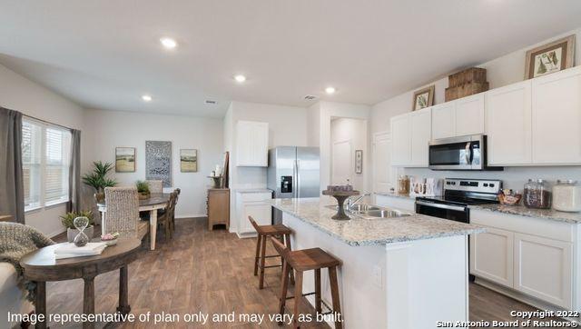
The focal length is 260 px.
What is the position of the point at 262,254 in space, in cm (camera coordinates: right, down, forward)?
(-31, 100, 294)

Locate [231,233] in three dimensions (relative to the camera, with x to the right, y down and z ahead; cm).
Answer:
(-118, 138, 532)

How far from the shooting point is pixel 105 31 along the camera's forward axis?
261 cm

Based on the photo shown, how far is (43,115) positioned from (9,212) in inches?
71.7

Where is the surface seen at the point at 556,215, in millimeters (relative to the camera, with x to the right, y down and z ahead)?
(2269, 437, 2254)

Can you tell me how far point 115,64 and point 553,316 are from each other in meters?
5.39

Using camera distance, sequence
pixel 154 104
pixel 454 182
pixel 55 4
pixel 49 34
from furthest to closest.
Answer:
pixel 154 104 → pixel 454 182 → pixel 49 34 → pixel 55 4

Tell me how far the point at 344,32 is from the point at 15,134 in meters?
4.60

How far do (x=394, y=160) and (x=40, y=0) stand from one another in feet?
15.1

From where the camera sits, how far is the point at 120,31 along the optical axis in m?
2.61

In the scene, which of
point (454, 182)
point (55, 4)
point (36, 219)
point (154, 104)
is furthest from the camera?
point (154, 104)

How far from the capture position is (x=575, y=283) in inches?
83.7

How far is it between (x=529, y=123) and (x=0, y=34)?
5.46 m

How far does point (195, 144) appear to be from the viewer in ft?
23.1

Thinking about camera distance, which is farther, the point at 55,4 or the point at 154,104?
the point at 154,104

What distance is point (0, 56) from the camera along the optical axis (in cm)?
328

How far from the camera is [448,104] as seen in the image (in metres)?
3.54

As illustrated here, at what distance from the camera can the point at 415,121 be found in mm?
4070

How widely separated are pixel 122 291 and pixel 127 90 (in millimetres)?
3647

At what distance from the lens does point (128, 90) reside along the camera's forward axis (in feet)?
15.3

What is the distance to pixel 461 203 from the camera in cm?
301

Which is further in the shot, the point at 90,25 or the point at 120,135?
the point at 120,135

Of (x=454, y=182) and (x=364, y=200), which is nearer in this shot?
(x=454, y=182)
